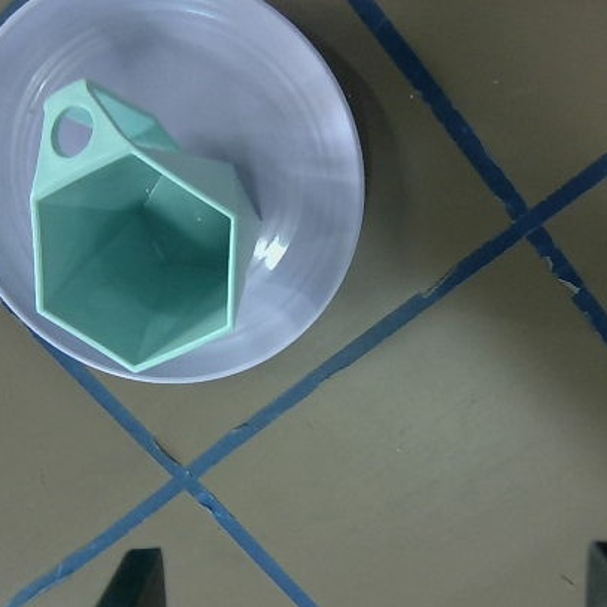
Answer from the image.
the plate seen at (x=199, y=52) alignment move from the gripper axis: Left 7 cm, up 16 cm
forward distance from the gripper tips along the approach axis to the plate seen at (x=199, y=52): 19 cm
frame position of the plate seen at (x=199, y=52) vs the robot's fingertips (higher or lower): Higher
